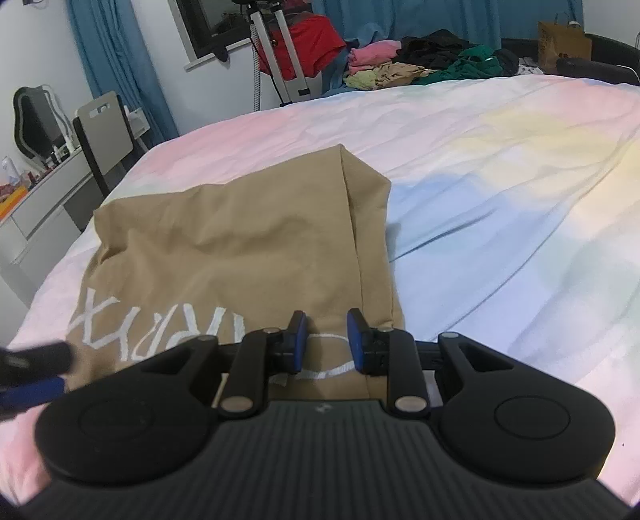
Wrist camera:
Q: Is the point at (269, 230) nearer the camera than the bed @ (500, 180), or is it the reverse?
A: That would be the point at (269, 230).
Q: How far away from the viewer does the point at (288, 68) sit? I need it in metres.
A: Roughly 1.096 metres.
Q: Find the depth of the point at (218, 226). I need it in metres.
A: About 0.195 metres from the camera.
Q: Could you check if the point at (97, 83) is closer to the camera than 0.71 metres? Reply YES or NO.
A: NO
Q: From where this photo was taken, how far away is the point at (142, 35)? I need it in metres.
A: 1.201 metres, roughly.
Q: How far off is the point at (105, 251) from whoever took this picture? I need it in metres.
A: Somewhere near 0.205 metres.
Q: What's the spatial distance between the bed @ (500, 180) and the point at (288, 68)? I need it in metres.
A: About 1.150 metres apart.
